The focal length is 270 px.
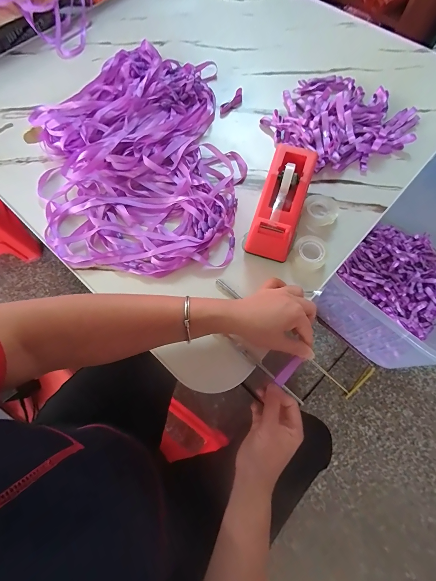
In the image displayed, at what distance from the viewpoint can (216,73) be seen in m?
0.54

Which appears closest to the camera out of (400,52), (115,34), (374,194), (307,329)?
(307,329)

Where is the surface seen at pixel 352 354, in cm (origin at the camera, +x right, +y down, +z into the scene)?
(52.8, 25.2, 106.5)

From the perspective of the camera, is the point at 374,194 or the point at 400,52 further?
the point at 400,52

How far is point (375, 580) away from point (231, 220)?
1173 mm

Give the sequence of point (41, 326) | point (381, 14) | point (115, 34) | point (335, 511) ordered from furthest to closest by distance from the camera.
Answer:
1. point (381, 14)
2. point (335, 511)
3. point (115, 34)
4. point (41, 326)

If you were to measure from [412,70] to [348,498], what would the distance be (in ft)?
3.90

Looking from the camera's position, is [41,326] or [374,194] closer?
[41,326]

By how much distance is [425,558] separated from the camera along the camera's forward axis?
0.85m

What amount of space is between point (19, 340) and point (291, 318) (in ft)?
0.87

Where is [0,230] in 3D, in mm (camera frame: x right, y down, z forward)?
(-876, -241, 1095)

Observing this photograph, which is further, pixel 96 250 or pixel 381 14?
pixel 381 14

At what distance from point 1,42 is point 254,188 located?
0.64 metres

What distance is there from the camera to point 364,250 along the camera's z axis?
79.4 centimetres

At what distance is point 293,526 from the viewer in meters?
0.89

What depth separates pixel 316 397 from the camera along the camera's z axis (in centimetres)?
100.8

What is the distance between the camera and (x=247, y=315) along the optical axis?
0.962 ft

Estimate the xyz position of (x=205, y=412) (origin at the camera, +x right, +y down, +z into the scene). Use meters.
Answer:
(-0.046, 0.436, 0.971)

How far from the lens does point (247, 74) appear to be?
21.72 inches

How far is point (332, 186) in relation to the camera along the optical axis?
0.44 m

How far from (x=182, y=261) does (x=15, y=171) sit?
35.6 centimetres

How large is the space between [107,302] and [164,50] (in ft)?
2.01

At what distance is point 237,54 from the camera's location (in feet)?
1.86
